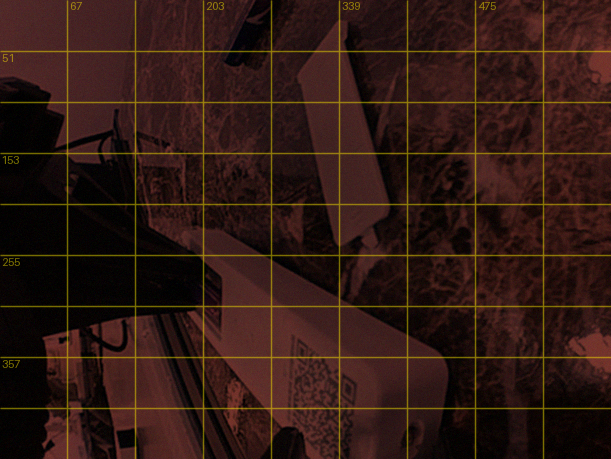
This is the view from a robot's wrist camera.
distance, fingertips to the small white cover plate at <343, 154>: 75 mm
